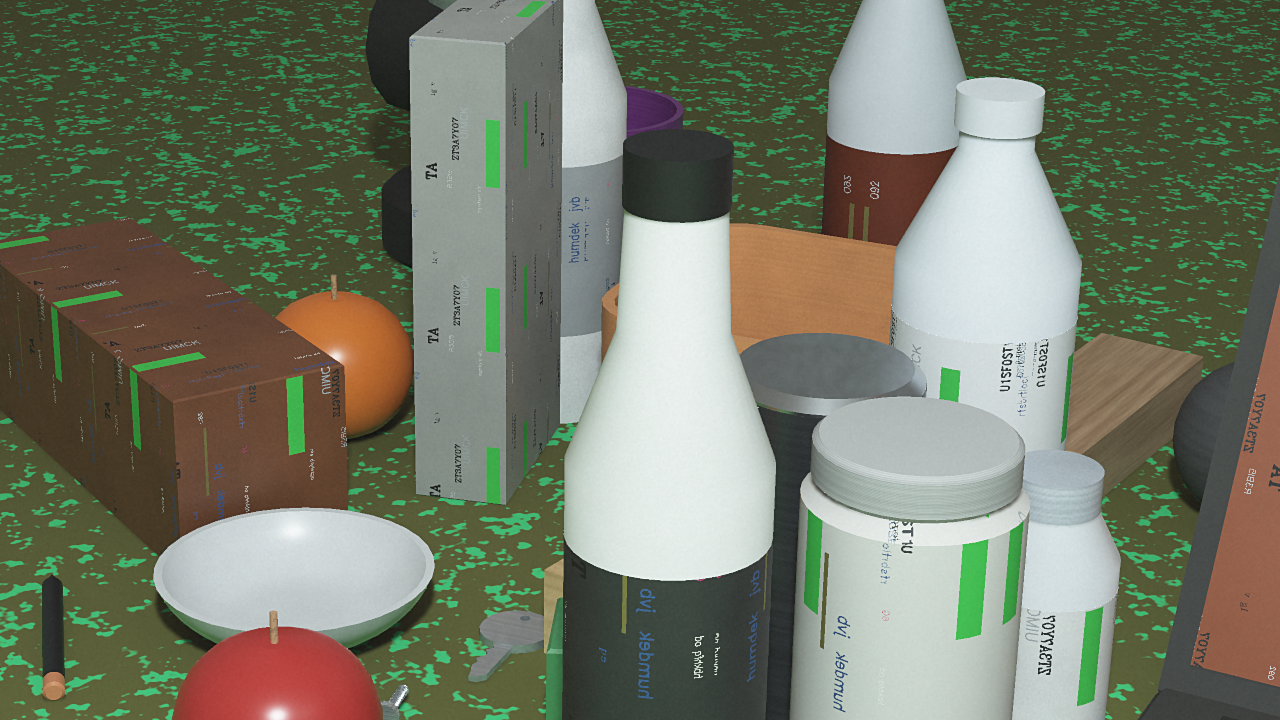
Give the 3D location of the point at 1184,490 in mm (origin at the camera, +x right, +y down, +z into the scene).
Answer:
(223, 53, 1037)

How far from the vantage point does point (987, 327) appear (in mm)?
858

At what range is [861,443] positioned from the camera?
754 mm

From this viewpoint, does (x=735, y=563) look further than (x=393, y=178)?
No

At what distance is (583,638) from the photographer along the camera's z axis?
71.8 cm

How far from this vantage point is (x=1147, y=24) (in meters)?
1.754

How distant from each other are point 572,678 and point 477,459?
0.285 metres

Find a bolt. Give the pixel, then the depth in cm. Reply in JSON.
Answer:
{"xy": [394, 704], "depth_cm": 85.0}

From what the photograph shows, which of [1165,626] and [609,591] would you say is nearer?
[609,591]

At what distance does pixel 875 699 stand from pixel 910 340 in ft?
0.531

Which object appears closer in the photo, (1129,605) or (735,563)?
(735,563)

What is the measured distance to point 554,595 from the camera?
0.887 meters

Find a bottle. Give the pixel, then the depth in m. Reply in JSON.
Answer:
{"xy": [1066, 592], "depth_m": 0.806}

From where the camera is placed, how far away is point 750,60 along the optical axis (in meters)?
1.646

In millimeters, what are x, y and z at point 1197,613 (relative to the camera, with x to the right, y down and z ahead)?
(189, 86, 858)

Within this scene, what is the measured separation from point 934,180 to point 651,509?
0.424 m

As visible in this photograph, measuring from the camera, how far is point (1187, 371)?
3.549ft

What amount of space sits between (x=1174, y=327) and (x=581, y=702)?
1.858 feet

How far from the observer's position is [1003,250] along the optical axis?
854mm
